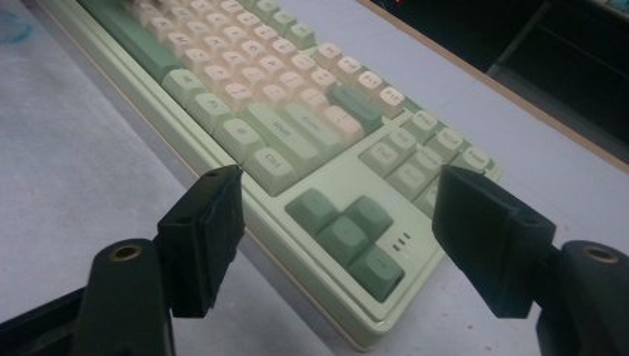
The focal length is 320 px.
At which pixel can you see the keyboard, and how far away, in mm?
(297,134), 170 mm

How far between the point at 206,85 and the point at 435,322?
0.174 meters

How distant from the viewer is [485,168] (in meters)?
0.200

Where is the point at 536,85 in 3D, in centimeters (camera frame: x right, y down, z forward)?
(94.2, -39.2, 135.5)

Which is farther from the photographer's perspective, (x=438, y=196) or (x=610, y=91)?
(x=610, y=91)

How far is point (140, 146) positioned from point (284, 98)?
0.270 ft

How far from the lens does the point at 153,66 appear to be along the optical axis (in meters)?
0.177

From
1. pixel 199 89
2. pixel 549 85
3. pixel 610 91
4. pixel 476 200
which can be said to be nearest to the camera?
pixel 476 200

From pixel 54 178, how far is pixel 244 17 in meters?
0.159

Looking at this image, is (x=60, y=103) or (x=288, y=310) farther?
(x=60, y=103)

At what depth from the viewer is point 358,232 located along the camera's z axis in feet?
0.461

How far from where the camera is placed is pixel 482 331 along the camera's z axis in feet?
0.531

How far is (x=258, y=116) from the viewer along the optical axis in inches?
6.70

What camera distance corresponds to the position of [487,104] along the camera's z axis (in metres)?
0.348

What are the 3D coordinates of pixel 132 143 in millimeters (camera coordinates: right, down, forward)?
(-96, -18, 171)

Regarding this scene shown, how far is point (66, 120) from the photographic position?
167 mm

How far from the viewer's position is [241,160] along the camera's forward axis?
0.156 meters

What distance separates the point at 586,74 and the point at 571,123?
0.646ft
